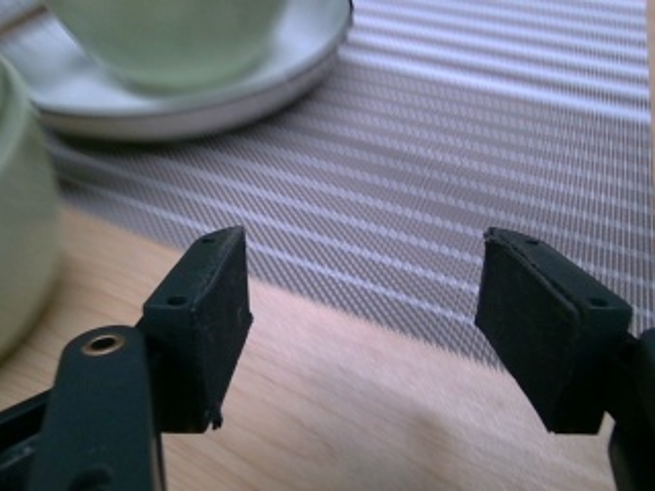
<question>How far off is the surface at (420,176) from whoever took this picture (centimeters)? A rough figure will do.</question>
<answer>~19cm</answer>
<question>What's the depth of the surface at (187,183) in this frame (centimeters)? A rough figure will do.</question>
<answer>~18cm</answer>
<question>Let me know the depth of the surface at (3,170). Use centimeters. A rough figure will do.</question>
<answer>~10cm</answer>
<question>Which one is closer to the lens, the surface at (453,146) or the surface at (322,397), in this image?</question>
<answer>the surface at (322,397)</answer>
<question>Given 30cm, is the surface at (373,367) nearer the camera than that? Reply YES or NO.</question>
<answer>YES</answer>
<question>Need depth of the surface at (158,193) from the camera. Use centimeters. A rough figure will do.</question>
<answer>~18cm</answer>
